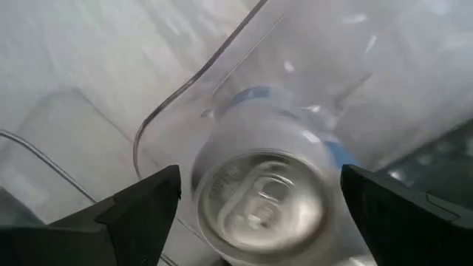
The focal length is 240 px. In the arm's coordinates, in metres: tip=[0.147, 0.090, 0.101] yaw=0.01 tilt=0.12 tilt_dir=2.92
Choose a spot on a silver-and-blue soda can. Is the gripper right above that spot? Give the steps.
Silver-and-blue soda can: at (262, 199)
Where the gripper would land: (264, 174)
Offset right in the image ≈ -0.001 m
Offset up in the image ≈ -0.013 m
Image right, in the arm's axes = (cos(yaw), sin(yaw)) = (cos(0.01), sin(0.01)) = (1.000, 0.010)
Image up, in the arm's axes = (-sin(yaw), cos(yaw)) = (-0.010, 1.000)
Move = offset right · image right + offset up · image up = -0.001 · (1.000, 0.010) + (-0.013) · (-0.010, 1.000) = (-0.001, -0.013) m
Target = tip + move = (0.147, 0.090) + (-0.001, -0.013) = (0.146, 0.077) m
Length of the move = √((-0.001)² + (-0.013)²) = 0.013 m
Lined up (within 0.02 m)? 0.013 < 0.02, so yes
